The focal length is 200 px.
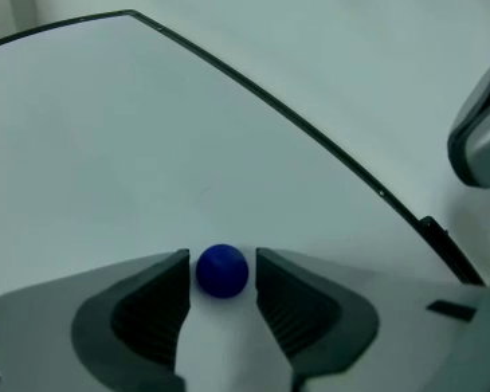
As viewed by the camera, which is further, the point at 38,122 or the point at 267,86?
the point at 267,86

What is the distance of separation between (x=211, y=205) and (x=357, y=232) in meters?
0.131

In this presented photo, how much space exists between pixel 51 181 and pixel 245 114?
0.174 meters

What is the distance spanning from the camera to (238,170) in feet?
0.513

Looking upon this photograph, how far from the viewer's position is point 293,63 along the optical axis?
0.236 m

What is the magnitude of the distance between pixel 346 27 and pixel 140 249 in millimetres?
292

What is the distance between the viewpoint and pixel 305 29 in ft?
0.645

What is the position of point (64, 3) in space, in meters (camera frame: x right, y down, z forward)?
(-0.753, -0.766, 0.400)

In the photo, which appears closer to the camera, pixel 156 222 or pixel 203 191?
pixel 156 222

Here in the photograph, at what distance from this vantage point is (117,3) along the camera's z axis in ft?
0.978

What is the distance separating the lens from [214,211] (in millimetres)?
134

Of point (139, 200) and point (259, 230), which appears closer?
point (139, 200)

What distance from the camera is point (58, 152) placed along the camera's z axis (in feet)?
0.342

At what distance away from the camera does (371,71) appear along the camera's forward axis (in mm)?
194

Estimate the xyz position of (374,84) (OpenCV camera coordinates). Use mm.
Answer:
(161, -127, 202)

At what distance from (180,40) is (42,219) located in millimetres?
273

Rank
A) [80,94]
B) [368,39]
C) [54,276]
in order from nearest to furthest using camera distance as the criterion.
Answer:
[54,276]
[80,94]
[368,39]

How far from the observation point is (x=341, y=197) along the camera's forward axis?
0.613ft

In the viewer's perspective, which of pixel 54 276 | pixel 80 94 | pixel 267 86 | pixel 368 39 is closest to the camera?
pixel 54 276

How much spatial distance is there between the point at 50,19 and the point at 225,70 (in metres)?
1.393

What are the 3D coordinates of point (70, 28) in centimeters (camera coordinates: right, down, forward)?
(-24.1, -21.9, 15.6)

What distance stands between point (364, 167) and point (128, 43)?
0.373 m

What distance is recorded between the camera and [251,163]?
0.542 ft
